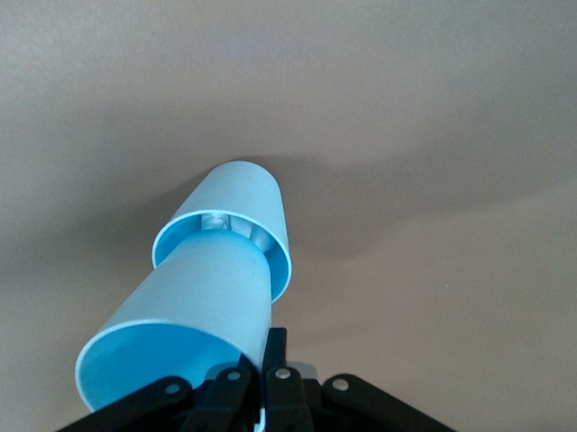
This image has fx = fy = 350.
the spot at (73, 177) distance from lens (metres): 0.253
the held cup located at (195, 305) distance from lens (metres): 0.127
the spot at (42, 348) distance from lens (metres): 0.336
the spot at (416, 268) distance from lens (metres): 0.299
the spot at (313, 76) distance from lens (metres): 0.223
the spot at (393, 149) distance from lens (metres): 0.247
